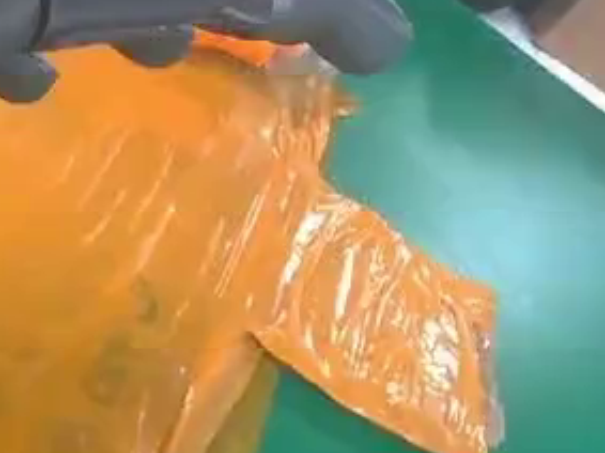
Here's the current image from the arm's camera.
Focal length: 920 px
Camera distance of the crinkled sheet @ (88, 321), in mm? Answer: 316 millimetres
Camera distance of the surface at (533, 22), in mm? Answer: 785 millimetres
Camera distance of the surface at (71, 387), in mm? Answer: 293 millimetres
